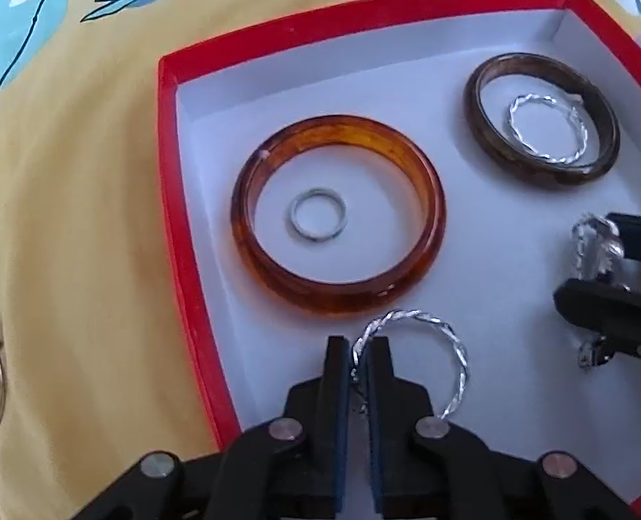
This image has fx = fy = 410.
- What is the depth value of the spot at pixel (128, 427)?
A) 5.9 centimetres
B) 12.0 centimetres
- B) 12.0 centimetres
- I'm wondering how far the spot at pixel (425, 201) is from the spot at pixel (126, 256).
A) 5.7 centimetres
B) 11.1 centimetres
- B) 11.1 centimetres
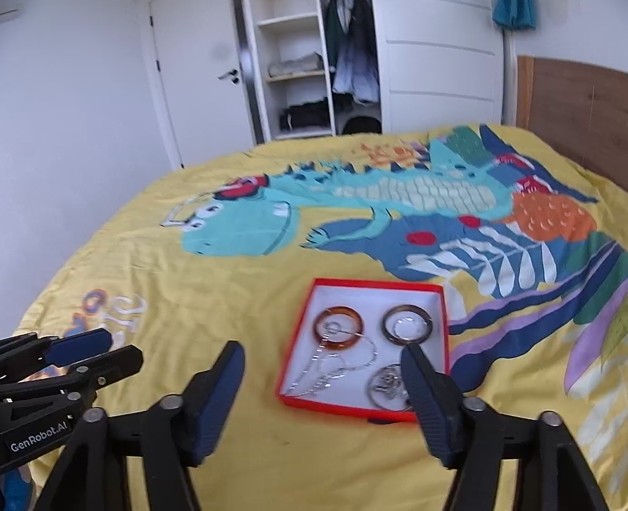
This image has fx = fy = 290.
- What is the depth value of the spot at pixel (519, 430)?
A) 4.3 centimetres
B) 6.1 centimetres
- B) 6.1 centimetres
- I'm wondering how far the spot at pixel (89, 230) is from the spot at pixel (299, 335).
A) 84.2 centimetres
B) 182.4 centimetres
- B) 182.4 centimetres
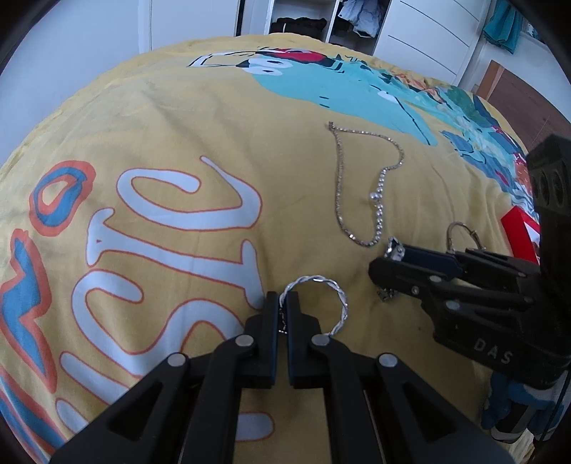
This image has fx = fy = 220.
- What is the depth value of the spot at pixel (380, 143)?
A) 20.8 centimetres
B) 41.0 centimetres
- A) 20.8 centimetres
- I'm wondering how far the spot at pixel (403, 303) is from the spot at pixel (273, 217).
A) 17.2 centimetres
B) 10.3 centimetres
- B) 10.3 centimetres
